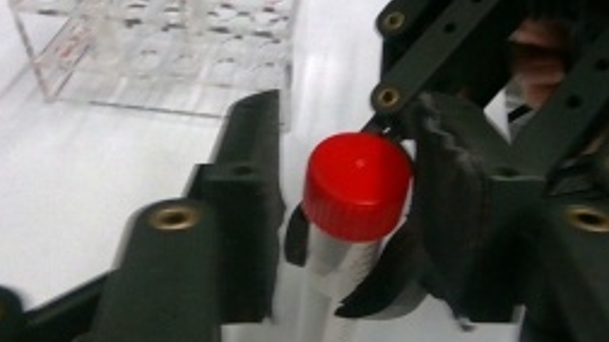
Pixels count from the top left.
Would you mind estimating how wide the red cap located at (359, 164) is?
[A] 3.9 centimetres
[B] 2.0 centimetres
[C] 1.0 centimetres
B
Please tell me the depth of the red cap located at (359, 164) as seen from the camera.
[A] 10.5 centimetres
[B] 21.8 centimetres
A
